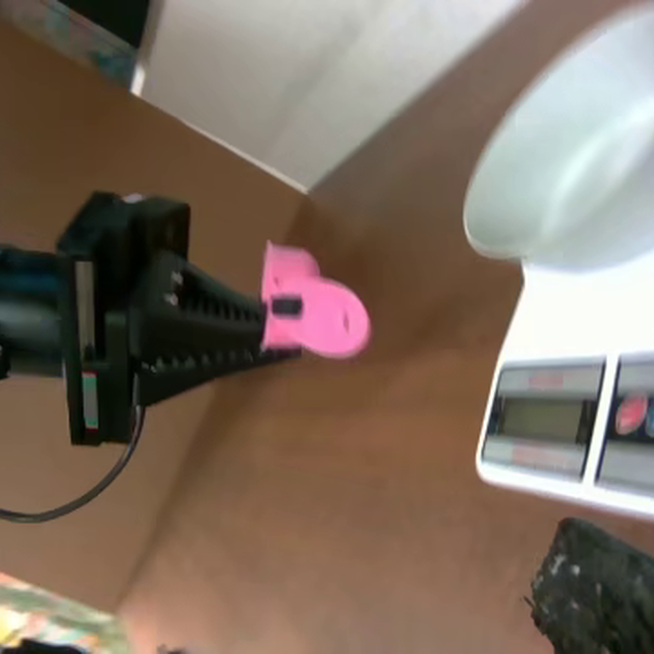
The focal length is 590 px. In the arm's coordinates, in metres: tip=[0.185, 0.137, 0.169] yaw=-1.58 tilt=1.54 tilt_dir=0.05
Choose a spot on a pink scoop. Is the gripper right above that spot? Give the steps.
Pink scoop: at (322, 327)
Spot straight below the gripper: right of the picture
Offset right in the picture ≈ 0.001 m
Offset up in the picture ≈ 0.088 m
Picture right, in the arm's axes = (cos(yaw), sin(yaw)) = (cos(-1.58), sin(-1.58)) = (-0.009, -1.000)
Picture up, in the arm's axes = (-sin(yaw), cos(yaw)) = (1.000, -0.009)
Move = offset right * picture right + offset up * picture up = 0.001 * (-0.009, -1.000) + 0.088 * (1.000, -0.009) = (0.088, -0.002) m
Goal = tip + move = (0.185, 0.137) + (0.088, -0.002) = (0.273, 0.135) m
Length of the move = sqrt(0.088^2 + (-0.002)^2) = 0.088 m
Lined up (within 0.02 m)? 0.088 >= 0.02, so no
